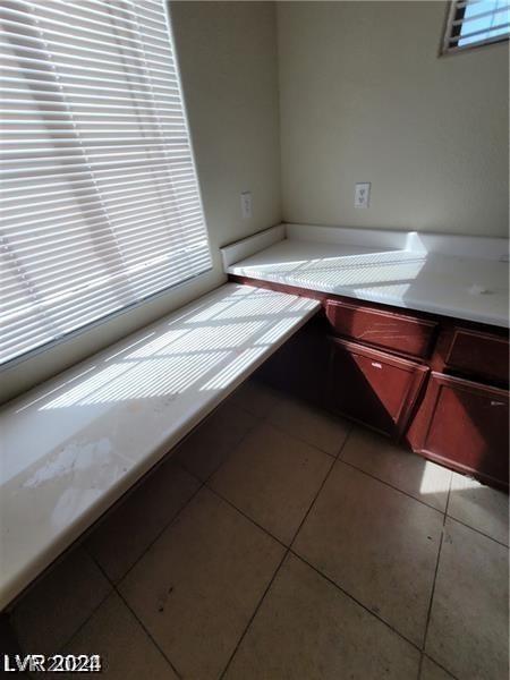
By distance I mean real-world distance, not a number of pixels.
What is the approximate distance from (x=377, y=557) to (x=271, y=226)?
1.70 meters

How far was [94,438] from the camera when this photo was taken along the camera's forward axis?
77 cm

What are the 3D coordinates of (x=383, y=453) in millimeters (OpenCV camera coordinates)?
(635, 562, 1436)

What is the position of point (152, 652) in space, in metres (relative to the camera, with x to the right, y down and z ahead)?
(-0.32, 0.98, 0.91)

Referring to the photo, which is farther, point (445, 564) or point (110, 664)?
point (445, 564)

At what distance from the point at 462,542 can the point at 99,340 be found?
1583 millimetres

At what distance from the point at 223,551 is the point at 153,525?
0.33 metres

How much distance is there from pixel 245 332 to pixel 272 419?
2.48ft

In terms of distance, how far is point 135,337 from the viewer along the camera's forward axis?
3.88 ft

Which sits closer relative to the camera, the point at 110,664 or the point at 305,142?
the point at 110,664

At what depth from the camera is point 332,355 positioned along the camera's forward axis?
134cm

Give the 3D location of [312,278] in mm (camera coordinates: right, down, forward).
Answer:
(253, -273, 1284)

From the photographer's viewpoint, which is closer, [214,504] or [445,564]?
[445,564]

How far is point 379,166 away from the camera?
1410mm

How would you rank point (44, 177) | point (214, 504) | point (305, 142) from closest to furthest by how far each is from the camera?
point (44, 177), point (214, 504), point (305, 142)

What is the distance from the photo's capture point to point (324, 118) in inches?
57.3

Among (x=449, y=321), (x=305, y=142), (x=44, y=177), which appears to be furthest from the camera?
(x=305, y=142)

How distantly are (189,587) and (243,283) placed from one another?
51.1 inches

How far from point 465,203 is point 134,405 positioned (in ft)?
5.14

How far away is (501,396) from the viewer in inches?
39.3

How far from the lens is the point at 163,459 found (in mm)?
745

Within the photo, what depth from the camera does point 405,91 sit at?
124 centimetres

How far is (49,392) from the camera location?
37.3 inches
